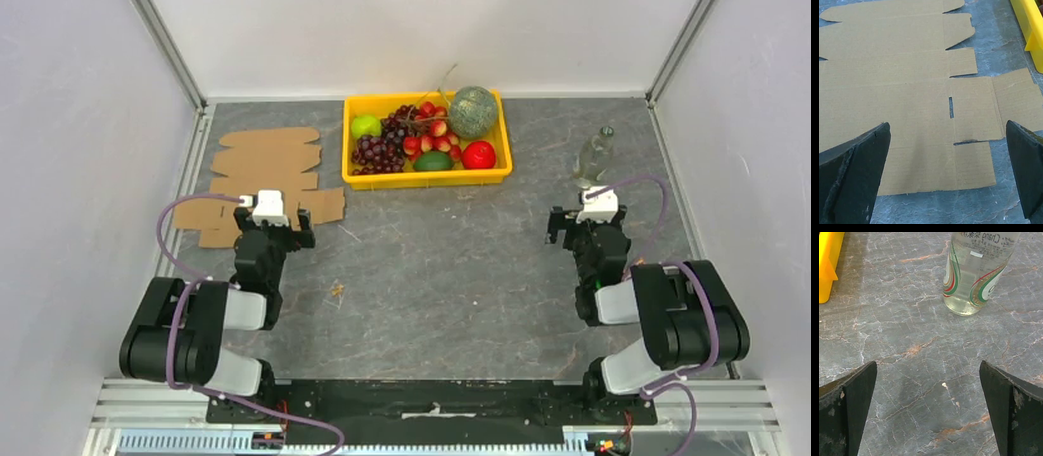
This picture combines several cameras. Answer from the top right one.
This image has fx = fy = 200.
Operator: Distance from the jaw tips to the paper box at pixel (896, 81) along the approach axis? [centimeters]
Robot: around 11.3 centimeters
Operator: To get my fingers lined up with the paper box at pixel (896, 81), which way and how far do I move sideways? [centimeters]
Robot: left by 6.9 centimeters
